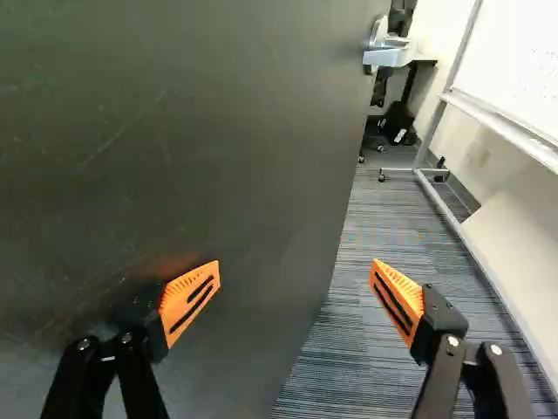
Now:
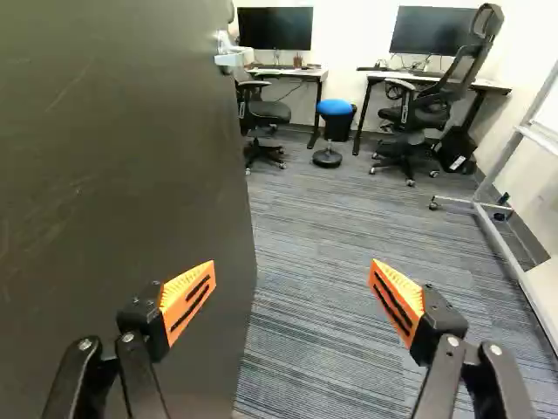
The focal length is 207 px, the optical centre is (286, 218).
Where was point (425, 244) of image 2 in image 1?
[377, 213]
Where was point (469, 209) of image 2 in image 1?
[411, 176]
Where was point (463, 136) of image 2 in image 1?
[403, 110]
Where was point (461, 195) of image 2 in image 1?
[404, 164]
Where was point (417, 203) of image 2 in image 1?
[367, 177]
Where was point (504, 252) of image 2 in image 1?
[443, 209]
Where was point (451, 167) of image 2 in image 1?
[395, 140]
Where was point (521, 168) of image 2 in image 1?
[451, 133]
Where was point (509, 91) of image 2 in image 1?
[436, 62]
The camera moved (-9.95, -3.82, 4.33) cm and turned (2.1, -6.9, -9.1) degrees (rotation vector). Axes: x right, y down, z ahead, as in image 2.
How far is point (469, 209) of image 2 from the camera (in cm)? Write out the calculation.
Match in image 1: (411, 176)
Lens distortion: small
With the camera's turn undone = (411, 176) rotated by (-2.1, 6.9, 9.1) degrees = (452, 204)
Disparity in x = 452 - 469 = -17 px
Pixels from centre = 452 - 286 = 166 px
Depth = (focal length × move right - pixels from centre × move ahead) / disparity = (207 × (-9.95) - 166 × 4.33) / (-17) = (-2059.65 - 718.78) / (-17) = -2778.43 / (-17) = 163.4 cm
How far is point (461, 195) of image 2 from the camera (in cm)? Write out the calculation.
Match in image 1: (404, 164)
Lens distortion: small
With the camera's turn undone = (404, 164) rotated by (-2.1, 6.9, 9.1) degrees = (446, 191)
Disparity in x = 446 - 461 = -15 px
Pixels from centre = 446 - 286 = 160 px
Depth = (focal length × move right - pixels from centre × move ahead) / disparity = (207 × (-9.95) - 160 × 4.33) / (-15) = (-2059.65 - 692.8) / (-15) = -2752.45 / (-15) = 183.5 cm
